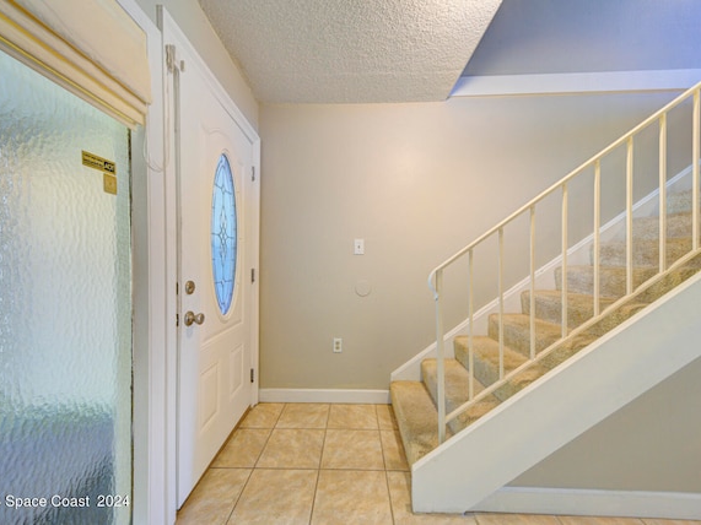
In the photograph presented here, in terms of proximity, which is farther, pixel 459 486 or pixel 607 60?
pixel 607 60

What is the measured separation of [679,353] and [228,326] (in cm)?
209

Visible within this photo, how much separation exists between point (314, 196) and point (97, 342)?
1.65m

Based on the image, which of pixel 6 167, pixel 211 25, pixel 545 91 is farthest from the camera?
pixel 545 91

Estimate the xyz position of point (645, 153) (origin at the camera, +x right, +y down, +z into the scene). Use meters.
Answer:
(2.19, -0.81, 2.29)

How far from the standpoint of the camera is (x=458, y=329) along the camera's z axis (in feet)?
7.58

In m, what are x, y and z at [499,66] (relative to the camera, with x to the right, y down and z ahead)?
(1.13, -1.49, 2.34)

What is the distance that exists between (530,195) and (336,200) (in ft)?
4.78

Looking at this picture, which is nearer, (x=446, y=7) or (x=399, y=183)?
(x=446, y=7)

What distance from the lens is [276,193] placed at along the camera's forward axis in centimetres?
233

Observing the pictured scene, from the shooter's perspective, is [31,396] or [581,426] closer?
[31,396]

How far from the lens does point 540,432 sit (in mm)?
1255

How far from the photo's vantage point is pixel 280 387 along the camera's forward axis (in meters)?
2.34

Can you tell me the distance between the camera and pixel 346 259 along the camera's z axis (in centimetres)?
234

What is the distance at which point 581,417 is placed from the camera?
4.06 feet

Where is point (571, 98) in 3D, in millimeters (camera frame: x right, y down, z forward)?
(1643, -1221, 2286)

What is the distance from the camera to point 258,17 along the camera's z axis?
1500 mm

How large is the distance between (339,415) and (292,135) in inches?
82.4

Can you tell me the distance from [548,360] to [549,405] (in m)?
0.24

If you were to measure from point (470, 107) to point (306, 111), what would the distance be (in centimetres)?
124

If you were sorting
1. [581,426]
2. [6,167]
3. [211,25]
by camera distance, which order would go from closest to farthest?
[6,167] < [581,426] < [211,25]

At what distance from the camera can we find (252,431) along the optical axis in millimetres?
1942

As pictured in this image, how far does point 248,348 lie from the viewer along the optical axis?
217cm
